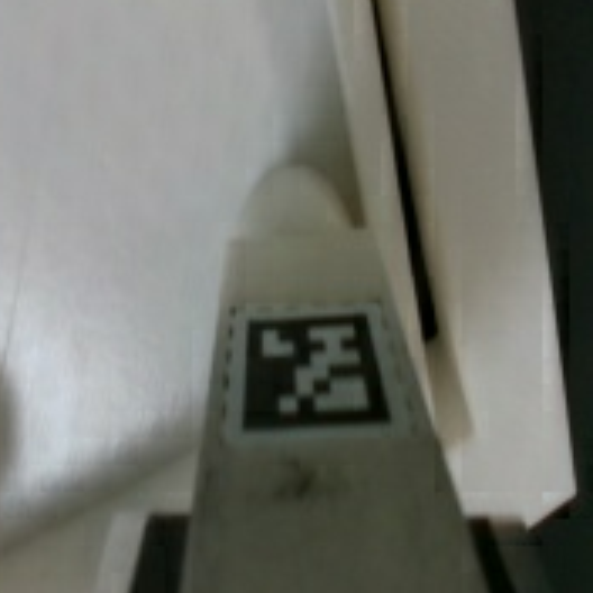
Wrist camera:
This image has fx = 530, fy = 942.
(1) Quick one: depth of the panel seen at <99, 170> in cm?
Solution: 12.9
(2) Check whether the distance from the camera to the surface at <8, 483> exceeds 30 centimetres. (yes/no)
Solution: No
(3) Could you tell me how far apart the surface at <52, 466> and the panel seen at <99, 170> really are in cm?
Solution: 5.0
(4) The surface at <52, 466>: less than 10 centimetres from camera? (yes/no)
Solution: No
